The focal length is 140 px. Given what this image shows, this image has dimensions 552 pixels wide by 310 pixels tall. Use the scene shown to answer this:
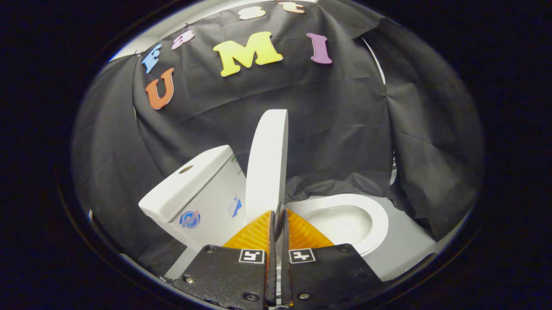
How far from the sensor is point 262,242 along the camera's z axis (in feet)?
0.28

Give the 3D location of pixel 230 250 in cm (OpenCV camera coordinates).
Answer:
(-3.1, 6.8, 6.4)

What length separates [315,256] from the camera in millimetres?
58

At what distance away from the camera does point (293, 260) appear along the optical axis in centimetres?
5.7

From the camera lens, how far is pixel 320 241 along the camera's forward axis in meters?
0.08

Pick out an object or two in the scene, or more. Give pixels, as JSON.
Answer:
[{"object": "tank", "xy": [202, 197]}, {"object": "flush button", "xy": [186, 169]}, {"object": "pale floor", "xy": [403, 252]}]

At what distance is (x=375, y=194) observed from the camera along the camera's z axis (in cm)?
69.6

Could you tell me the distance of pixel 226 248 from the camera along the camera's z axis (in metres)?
0.07

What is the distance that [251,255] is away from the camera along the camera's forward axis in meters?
0.06

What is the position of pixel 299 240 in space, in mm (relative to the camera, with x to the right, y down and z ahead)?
(14, 72, 85)

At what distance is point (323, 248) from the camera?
6.5 cm
